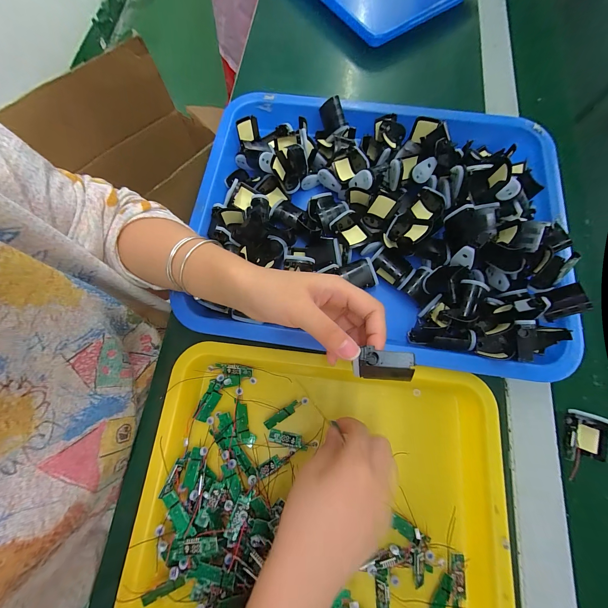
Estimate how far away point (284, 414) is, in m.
0.279
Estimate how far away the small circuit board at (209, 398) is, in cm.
28.1
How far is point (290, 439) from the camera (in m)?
0.274
